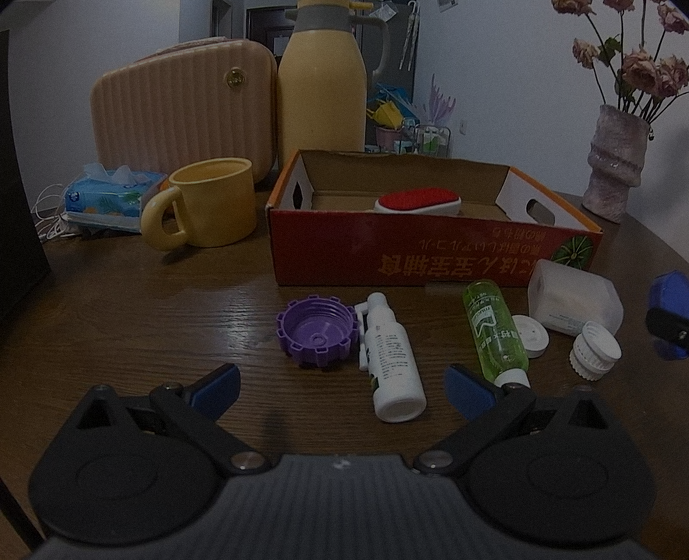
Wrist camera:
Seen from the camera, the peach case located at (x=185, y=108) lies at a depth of 0.369 m.
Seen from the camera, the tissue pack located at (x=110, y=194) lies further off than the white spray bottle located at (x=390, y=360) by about 0.138 m.
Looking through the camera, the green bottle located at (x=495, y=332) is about 0.194 m away.
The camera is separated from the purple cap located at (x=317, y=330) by 0.220 m.
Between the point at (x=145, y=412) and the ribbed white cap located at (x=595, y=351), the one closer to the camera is the point at (x=145, y=412).
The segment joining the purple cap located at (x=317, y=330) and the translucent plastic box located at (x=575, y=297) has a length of 0.208 m.
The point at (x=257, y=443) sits 0.158 m from the camera.
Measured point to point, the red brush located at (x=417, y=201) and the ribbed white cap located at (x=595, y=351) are 0.256 m apart.
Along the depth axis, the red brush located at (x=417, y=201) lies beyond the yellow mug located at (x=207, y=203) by 0.069 m.
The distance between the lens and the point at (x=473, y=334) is 0.218 m.
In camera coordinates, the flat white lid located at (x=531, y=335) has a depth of 0.218 m.
